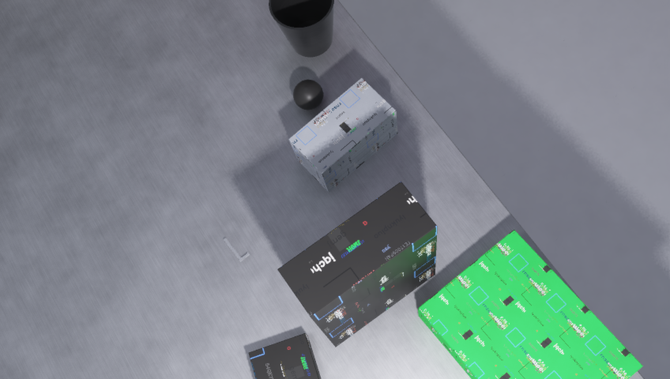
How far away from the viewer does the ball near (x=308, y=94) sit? 102.1cm
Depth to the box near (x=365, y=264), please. 75.0cm
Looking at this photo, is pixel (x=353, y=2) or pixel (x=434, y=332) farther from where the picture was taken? pixel (x=353, y=2)
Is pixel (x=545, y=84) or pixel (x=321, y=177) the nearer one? pixel (x=321, y=177)
